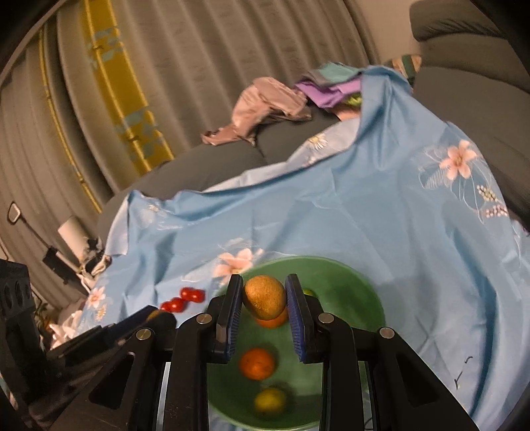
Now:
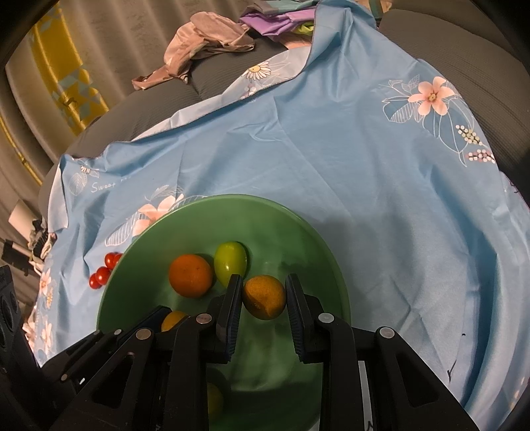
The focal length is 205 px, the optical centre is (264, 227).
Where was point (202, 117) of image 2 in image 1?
[268, 180]
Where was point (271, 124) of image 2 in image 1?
[329, 193]
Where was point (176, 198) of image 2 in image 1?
[253, 251]
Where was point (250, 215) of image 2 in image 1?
[324, 271]
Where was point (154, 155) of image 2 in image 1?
[222, 207]
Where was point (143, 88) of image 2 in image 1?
[213, 144]
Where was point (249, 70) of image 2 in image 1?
[309, 141]
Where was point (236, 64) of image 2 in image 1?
[297, 132]
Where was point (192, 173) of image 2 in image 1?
[264, 231]
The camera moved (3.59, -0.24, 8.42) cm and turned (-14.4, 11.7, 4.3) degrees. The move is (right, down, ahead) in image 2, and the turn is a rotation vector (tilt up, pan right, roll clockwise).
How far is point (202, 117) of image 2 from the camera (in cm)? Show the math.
In image 1: (268, 180)
Lens distortion: too large to triangulate
Depth by eye ≈ 44.5 cm
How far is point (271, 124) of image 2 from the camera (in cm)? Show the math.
In image 1: (329, 193)
Lens distortion: too large to triangulate
Depth by eye ≈ 36.4 cm
